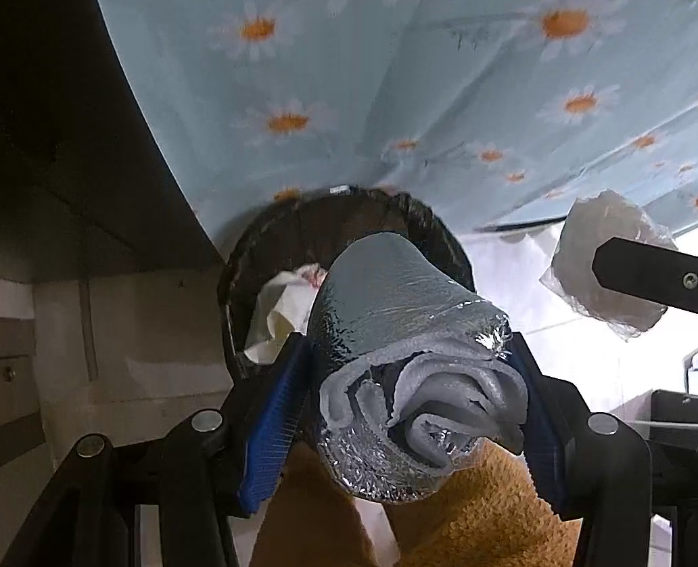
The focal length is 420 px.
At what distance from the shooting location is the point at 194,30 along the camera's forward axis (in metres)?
0.12

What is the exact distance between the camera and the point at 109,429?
0.79 meters

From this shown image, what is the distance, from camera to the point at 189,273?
0.85 m

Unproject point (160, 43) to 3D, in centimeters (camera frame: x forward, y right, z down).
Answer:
(12.6, -7.4, -8.5)

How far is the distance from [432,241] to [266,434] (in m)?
0.36

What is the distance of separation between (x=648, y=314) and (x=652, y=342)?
1376mm

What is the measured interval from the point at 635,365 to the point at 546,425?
4.575 ft

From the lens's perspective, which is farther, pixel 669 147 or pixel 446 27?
pixel 669 147

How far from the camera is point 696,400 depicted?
93.1cm

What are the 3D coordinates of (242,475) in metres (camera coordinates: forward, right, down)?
(0.069, -0.020, 0.035)

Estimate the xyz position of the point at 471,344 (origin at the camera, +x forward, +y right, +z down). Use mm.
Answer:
(89, 27, 14)

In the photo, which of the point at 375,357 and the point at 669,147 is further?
the point at 669,147

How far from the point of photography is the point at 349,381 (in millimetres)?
89

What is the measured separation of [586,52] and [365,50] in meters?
0.11

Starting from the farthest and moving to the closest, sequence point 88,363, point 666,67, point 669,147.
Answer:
point 88,363 > point 669,147 > point 666,67

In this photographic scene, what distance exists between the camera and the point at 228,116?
19.7 cm

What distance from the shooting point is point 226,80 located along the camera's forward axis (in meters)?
0.16

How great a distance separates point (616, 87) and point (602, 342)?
1126 millimetres

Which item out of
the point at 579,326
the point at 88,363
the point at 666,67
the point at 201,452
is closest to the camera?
the point at 201,452

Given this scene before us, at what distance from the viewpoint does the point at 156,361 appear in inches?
32.50

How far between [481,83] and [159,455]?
214 mm

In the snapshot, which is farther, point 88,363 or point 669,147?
point 88,363

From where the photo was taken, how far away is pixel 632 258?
11.7 centimetres
